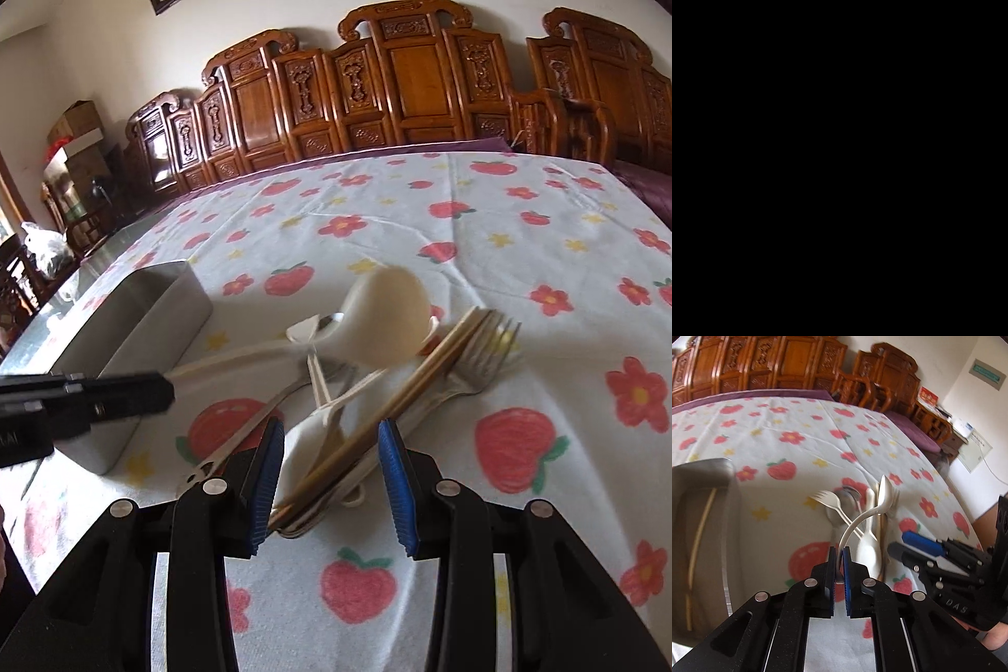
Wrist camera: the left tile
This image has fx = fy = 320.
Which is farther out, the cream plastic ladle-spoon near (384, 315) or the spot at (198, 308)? The spot at (198, 308).
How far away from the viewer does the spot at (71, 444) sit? 157 millimetres.
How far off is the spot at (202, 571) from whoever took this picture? 47 millimetres.
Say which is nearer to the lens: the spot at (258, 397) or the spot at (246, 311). The spot at (258, 397).
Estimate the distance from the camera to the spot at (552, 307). 194 millimetres.
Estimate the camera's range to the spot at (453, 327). 204 millimetres.
